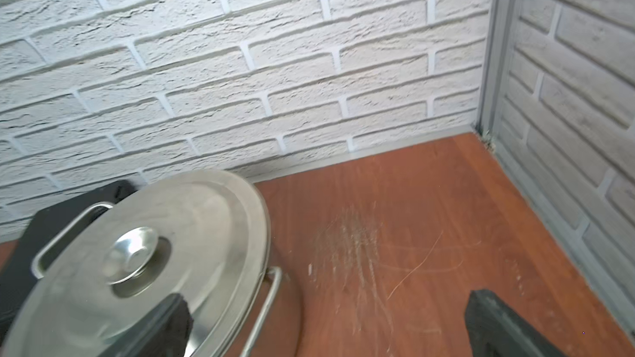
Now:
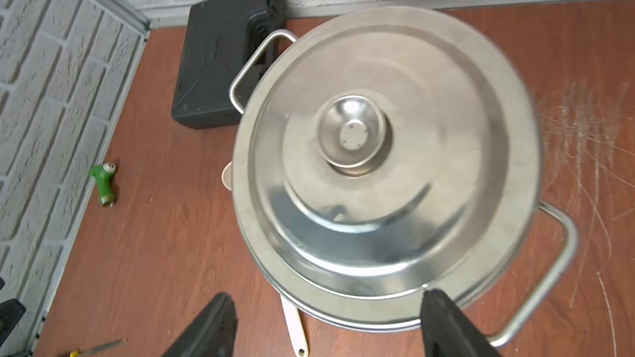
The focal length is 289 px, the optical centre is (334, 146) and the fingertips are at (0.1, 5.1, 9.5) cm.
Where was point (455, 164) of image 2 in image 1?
[206, 256]
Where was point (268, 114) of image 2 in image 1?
[64, 267]
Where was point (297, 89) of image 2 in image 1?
[97, 237]
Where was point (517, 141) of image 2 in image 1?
[253, 232]
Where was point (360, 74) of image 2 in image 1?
[152, 213]
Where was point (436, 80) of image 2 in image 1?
[205, 206]
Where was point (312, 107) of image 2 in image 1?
[105, 246]
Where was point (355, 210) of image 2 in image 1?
[123, 321]
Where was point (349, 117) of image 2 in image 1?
[136, 246]
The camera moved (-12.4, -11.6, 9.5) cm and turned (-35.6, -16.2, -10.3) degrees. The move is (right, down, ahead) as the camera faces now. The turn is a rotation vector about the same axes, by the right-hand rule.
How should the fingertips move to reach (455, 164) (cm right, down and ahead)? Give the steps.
Match in image 1: (206, 256)
Lens distortion: small
Without the rotation = (206, 256) rotated by (35.6, 16.2, 10.3) degrees = (298, 53)
Disparity in x = 298 - 455 = -157 px
Pixels from centre = 298 - 334 = -36 px
Depth = (focal length · move right - pixels from centre · move ahead) / disparity = (289 · (-12.4) - (-36) · 9.5) / (-157) = (-3583.6 - (-342)) / (-157) = -3241.6 / (-157) = 20.6 cm
Right of the camera = (x - centre x) · depth / focal length = (455 - 334) · 20.6 / 289 = 8.6 cm
Down from the camera = (y - centre y) · depth / focal length = (164 - 146) · 20.6 / 289 = 1.3 cm
From the fingertips = (right, down, depth) - fingertips = (8.6, 1.3, 20.6) - (0.1, 5.1, 9.5) = (8.5, -3.8, 11.1) cm
Between the fingers? no
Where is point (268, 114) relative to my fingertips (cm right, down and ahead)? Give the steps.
Match in image 1: (64, 267)
Lens distortion: small
Without the rotation = (64, 267) rotated by (35.6, 16.2, 10.3) degrees = (191, 40)
Disparity in x = 191 - 268 = -77 px
Pixels from centre = 191 - 334 = -143 px
Depth = (focal length · move right - pixels from centre · move ahead) / disparity = (289 · (-12.4) - (-143) · 9.5) / (-77) = (-3583.6 - (-1358.5)) / (-77) = -2225.1 / (-77) = 28.9 cm
Right of the camera ≈ -6.6 cm
Down from the camera ≈ -3.0 cm
From the fingertips = (right, down, depth) - fingertips = (-6.6, -3.0, 28.9) - (0.1, 5.1, 9.5) = (-6.7, -8.1, 19.4) cm
Between the fingers? no
